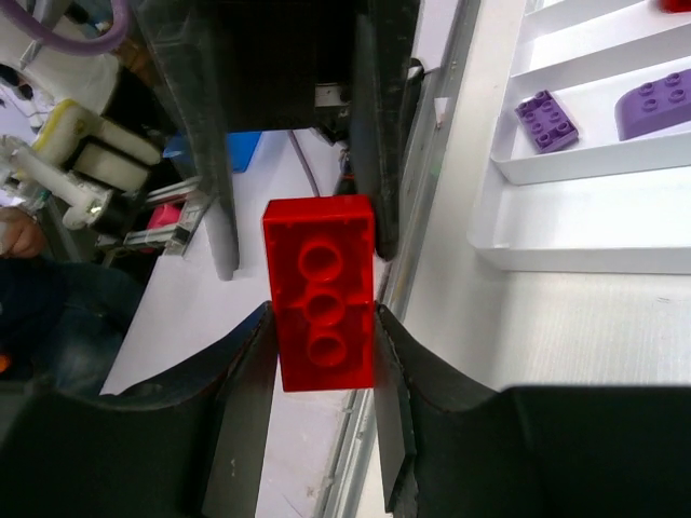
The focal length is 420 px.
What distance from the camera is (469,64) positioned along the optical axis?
50.2cm

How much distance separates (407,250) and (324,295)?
1.085 feet

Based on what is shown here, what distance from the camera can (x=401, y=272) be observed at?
44.3 cm

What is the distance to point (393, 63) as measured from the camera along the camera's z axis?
125mm

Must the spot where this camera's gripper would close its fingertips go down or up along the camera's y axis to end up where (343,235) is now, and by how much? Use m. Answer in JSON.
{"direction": "up", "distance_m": 0.025}

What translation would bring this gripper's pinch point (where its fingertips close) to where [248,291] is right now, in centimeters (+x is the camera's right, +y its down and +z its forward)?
(-13.3, 2.2, 46.0)

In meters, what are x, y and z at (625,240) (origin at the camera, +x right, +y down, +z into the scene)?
(0.204, -0.018, 0.305)

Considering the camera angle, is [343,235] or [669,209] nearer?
[343,235]

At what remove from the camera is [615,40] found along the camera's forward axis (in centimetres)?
37.8

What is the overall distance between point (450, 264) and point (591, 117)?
0.175 meters

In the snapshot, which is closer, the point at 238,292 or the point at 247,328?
the point at 247,328

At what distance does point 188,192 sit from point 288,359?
81.4 centimetres

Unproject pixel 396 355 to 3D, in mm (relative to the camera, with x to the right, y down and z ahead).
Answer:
(12, 21, 96)

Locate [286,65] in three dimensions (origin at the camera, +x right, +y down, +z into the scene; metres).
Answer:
(-0.023, -0.076, 0.160)

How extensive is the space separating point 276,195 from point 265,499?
0.429 metres

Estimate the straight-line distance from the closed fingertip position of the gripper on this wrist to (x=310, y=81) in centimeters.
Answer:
9.1

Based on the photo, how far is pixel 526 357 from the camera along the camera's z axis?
31.9 centimetres

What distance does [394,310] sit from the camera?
426mm

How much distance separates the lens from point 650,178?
31.0 cm

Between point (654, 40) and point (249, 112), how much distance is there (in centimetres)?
33.8

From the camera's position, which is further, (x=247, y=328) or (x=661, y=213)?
(x=661, y=213)

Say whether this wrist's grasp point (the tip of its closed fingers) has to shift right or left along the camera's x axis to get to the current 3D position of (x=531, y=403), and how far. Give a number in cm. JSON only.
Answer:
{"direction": "right", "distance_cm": 2.1}

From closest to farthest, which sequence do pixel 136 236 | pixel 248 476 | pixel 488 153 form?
pixel 248 476 < pixel 488 153 < pixel 136 236

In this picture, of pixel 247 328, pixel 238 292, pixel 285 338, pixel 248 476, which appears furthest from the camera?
pixel 238 292

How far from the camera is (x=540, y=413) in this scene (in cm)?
3.3

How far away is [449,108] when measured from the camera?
50.2cm

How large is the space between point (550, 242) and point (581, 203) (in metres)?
0.039
